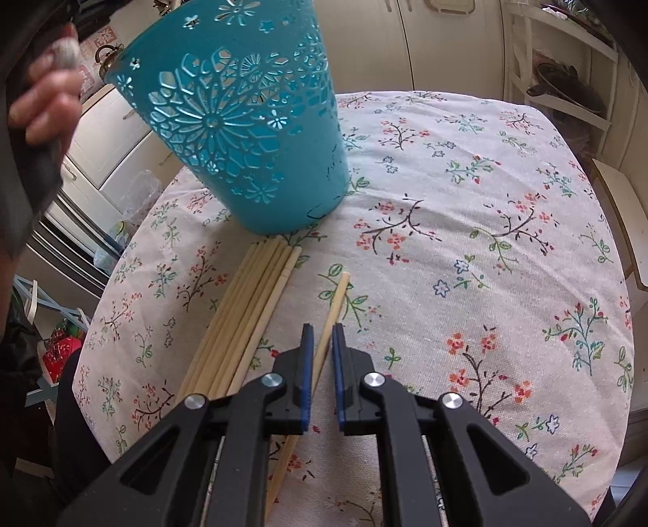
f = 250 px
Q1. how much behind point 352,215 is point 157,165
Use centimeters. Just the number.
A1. 78.3

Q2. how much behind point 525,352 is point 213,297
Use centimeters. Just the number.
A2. 7.6

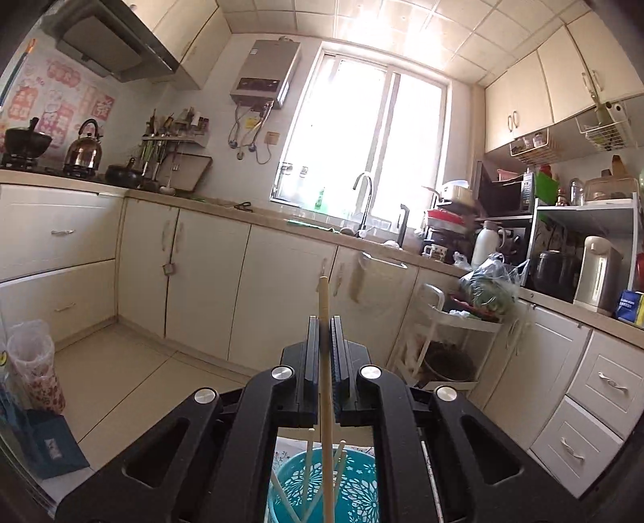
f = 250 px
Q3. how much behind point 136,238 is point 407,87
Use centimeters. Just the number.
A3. 51.9

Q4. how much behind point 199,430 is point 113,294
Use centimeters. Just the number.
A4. 94.6

